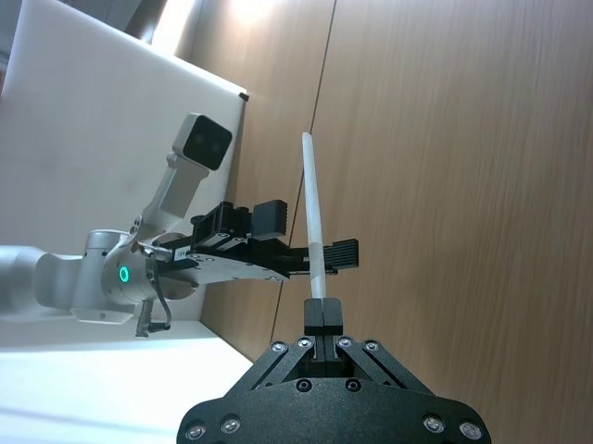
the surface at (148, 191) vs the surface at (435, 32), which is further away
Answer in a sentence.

Of the pair the surface at (148, 191) and the surface at (435, 32), the one farther out is the surface at (148, 191).

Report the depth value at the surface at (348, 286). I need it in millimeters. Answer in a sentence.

The surface at (348, 286) is at a depth of 618 millimetres.

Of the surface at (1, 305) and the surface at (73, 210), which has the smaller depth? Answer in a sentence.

Between the surface at (73, 210) and the surface at (1, 305), the nearer to the camera turns out to be the surface at (1, 305).

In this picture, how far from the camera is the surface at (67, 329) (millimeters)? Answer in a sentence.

From where the picture was taken, the surface at (67, 329) is about 807 millimetres away.

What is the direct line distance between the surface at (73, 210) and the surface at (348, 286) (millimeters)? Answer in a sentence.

The segment joining the surface at (73, 210) and the surface at (348, 286) has a length of 672 millimetres.

